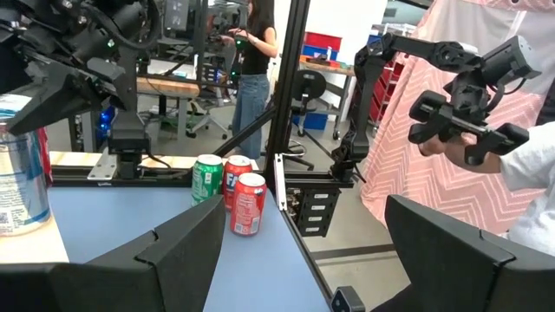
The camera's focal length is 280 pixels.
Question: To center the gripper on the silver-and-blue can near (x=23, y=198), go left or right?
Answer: left

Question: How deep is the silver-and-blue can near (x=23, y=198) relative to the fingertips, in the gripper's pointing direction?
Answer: 16.2 centimeters

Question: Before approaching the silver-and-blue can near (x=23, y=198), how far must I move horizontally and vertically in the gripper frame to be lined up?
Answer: left: 28.0 centimeters, down: 8.3 centimeters

